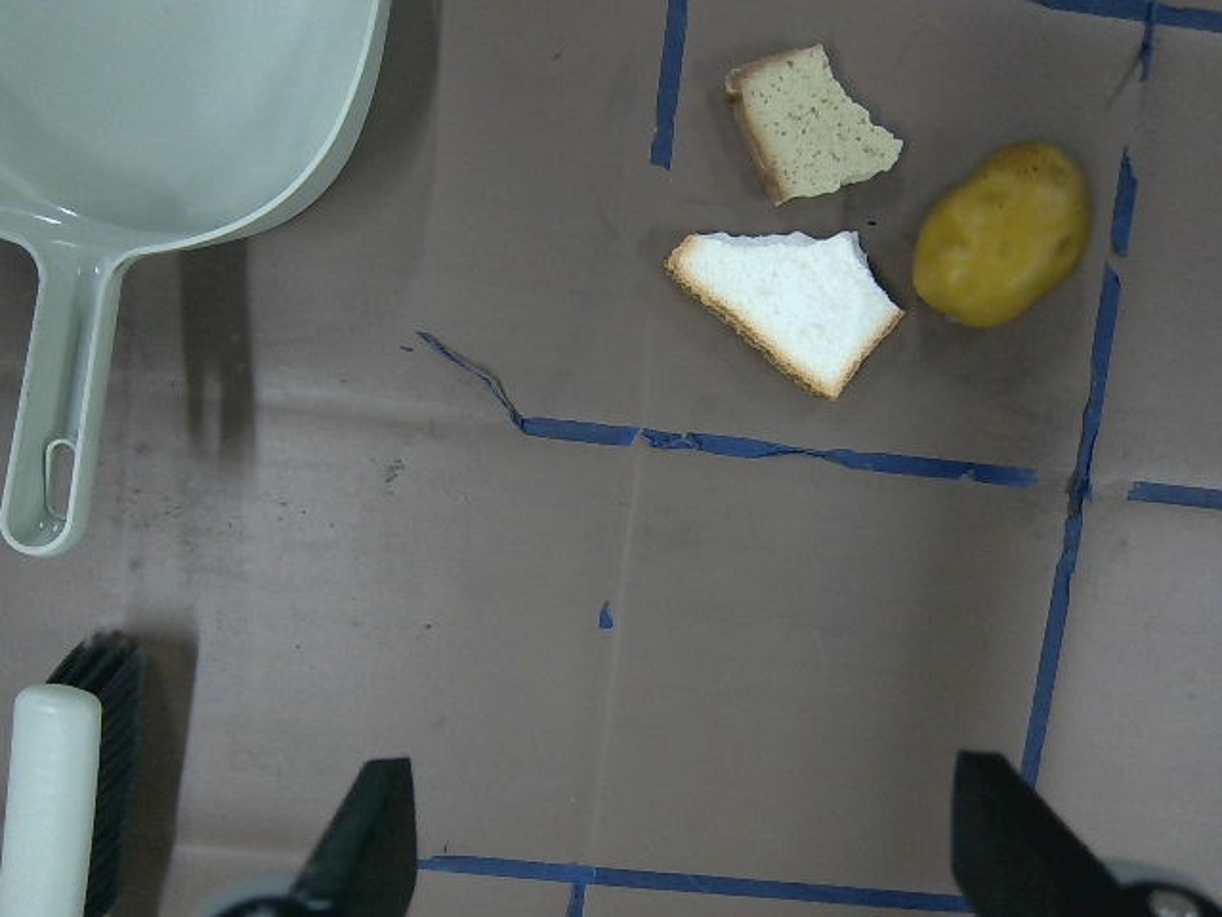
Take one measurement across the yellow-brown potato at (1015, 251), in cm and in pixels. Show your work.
True size: about 6.5 cm
Edges: (959, 185), (1050, 291)
Size in the image = sqrt((1050 - 959)^2 + (291 - 185)^2) = 140 px
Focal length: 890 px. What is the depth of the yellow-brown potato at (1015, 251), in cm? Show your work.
Distance from the camera = focal length * true size / size in the image = 890 * 6.5 / 140 = 41.3 cm
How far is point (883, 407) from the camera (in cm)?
45.7
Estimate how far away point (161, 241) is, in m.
0.391
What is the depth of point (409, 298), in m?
0.442
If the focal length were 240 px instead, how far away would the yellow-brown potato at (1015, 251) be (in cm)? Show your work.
Distance from the camera = focal length * true size / size in the image = 240 * 6.5 / 140 = 11.1 cm
